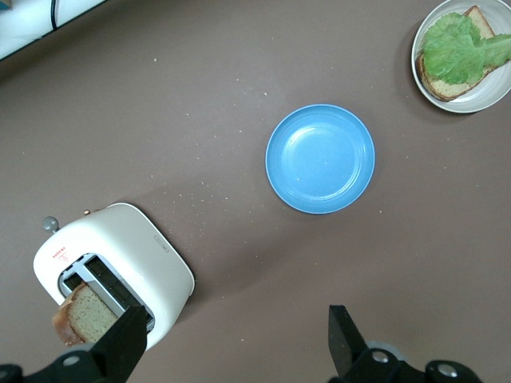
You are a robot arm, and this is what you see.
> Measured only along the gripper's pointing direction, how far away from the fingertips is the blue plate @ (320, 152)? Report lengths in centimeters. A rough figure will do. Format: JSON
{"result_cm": 42}
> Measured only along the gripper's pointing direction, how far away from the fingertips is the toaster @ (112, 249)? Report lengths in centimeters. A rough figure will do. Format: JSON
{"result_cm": 28}
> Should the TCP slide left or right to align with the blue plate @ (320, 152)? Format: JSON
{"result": "right"}
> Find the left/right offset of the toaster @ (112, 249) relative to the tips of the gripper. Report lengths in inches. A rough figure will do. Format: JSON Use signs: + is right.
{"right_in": -8}
